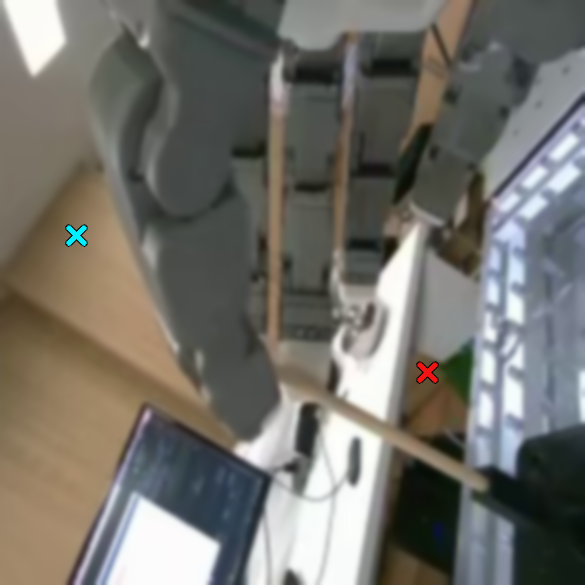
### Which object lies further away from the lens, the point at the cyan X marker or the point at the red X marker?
the point at the cyan X marker

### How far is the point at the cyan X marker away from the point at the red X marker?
2.42 m

